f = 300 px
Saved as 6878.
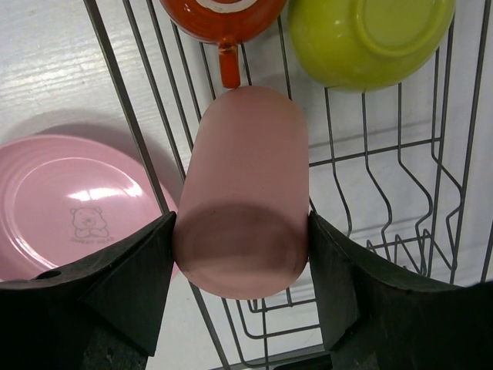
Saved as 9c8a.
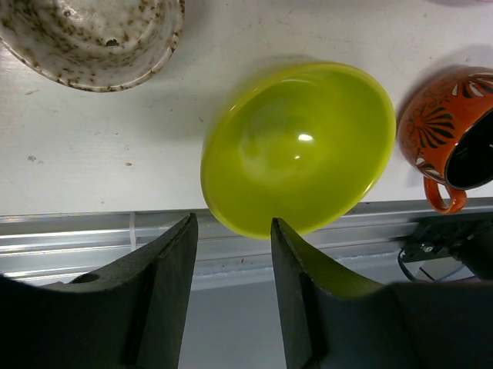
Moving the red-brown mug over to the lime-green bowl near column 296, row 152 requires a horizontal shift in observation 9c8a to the left.
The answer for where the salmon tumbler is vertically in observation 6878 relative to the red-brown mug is down.
